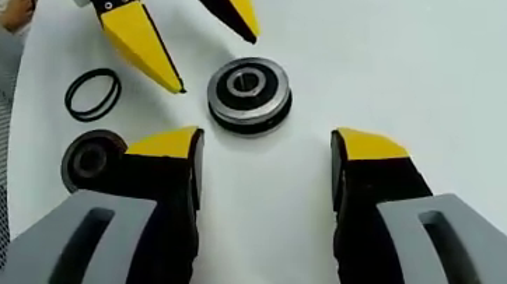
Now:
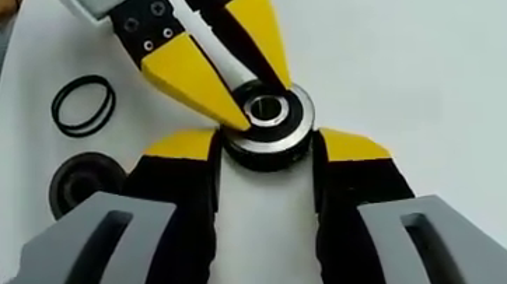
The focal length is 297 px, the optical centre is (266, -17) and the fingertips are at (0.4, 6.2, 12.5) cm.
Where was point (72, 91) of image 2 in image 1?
[83, 83]
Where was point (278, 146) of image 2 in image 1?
[254, 113]
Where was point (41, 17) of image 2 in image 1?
[55, 15]
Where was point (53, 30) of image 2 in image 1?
[66, 27]
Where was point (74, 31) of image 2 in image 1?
[84, 29]
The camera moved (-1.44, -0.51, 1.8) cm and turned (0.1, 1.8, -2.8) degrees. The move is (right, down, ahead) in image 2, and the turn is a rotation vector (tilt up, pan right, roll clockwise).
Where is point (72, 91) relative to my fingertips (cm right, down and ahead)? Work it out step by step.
In image 1: (83, 83)
Lens distortion: too large to triangulate
Depth ≈ 14.8 cm
Right of the camera ≈ -12.2 cm
Down from the camera ≈ 6.8 cm
Offset = (right, down, depth) - fingertips = (-12.2, 6.8, 14.8) - (0.4, 6.2, 12.5) = (-12.6, 0.6, 2.3) cm
Between the fingers? no
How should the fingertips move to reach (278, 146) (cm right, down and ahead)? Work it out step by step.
In image 1: (254, 113)
Lens distortion: large, but it mostly cancels out here
Corrected for the turn = (254, 113) rotated by (-0.1, -1.8, 2.8) degrees = (238, 113)
Disparity in x = 238 - 278 = -40 px
Pixels from centre = 238 - 266 = -28 px
Depth = (focal length * move right - pixels from centre * move ahead) / disparity = (297 * (-1.44) - (-28) * 1.8) / (-40) = (-427.68 - (-50.4)) / (-40) = -377.28 / (-40) = 9.4 cm
Right of the camera ≈ 0.4 cm
Down from the camera ≈ 5.8 cm
Offset = (right, down, depth) - fingertips = (0.4, 5.8, 9.4) - (0.4, 6.2, 12.5) = (0.0, -0.4, -3.1) cm
Between the fingers? maybe
